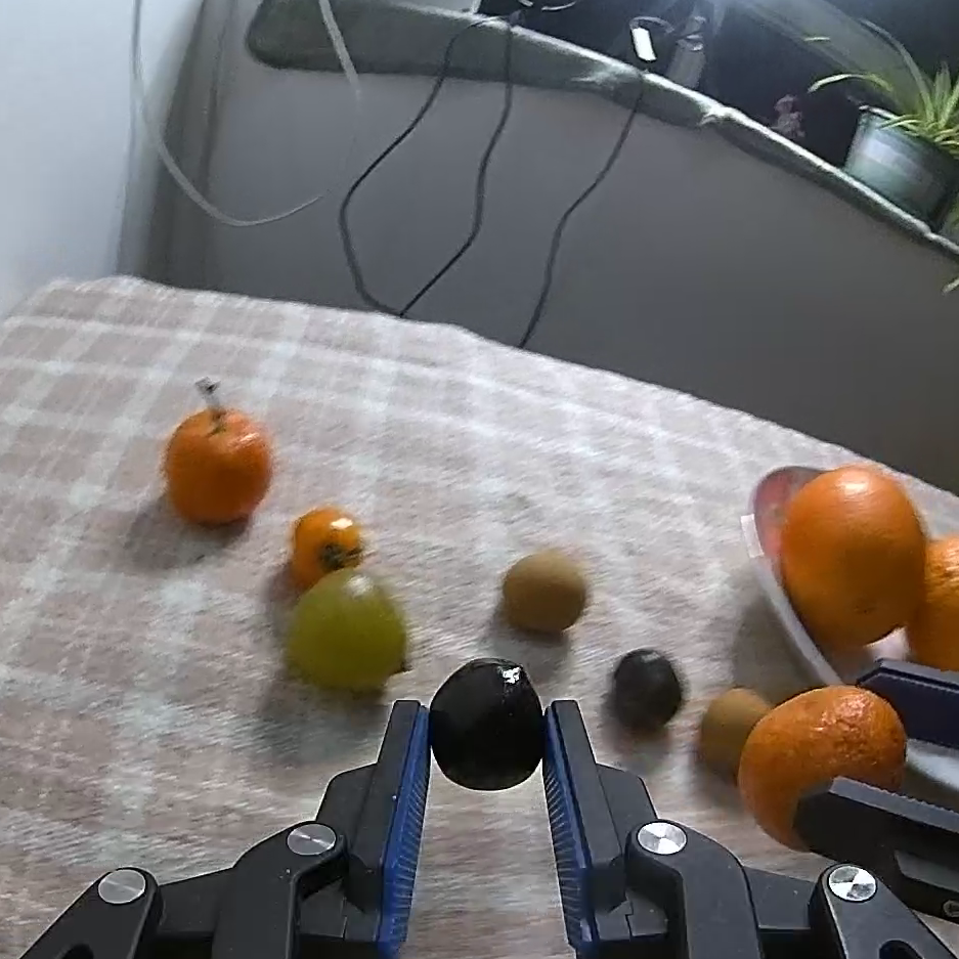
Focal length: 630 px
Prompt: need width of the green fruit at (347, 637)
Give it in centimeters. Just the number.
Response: 3.0

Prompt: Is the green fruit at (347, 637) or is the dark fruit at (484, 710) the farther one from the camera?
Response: green fruit

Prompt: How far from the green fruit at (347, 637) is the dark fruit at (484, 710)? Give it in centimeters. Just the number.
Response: 5.2

